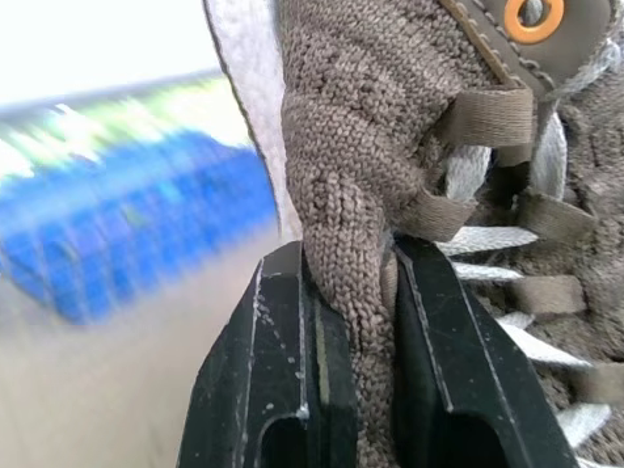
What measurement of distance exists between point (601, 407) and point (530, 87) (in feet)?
0.20

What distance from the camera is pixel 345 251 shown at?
0.07 metres

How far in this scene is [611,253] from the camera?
100mm

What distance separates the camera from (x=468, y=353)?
63 millimetres

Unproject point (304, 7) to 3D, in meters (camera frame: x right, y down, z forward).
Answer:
(-0.001, -0.034, 0.078)

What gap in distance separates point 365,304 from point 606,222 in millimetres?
58

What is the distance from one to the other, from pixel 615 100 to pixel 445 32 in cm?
4.4

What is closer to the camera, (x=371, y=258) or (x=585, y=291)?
(x=371, y=258)

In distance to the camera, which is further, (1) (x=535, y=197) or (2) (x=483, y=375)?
(1) (x=535, y=197)

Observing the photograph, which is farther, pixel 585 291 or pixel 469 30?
pixel 585 291

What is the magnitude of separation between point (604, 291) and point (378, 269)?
0.06 metres

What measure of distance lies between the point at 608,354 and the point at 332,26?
0.264ft

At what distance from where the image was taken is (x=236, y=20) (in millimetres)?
109

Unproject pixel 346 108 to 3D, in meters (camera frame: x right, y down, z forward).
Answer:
(0.005, -0.018, 0.075)

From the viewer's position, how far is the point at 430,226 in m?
0.08

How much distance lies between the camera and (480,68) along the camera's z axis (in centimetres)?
7.7

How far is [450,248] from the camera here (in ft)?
0.31

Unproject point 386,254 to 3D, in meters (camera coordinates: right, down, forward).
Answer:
(0.011, 0.003, 0.077)

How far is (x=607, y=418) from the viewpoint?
0.10 metres

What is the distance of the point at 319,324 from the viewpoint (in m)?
0.07
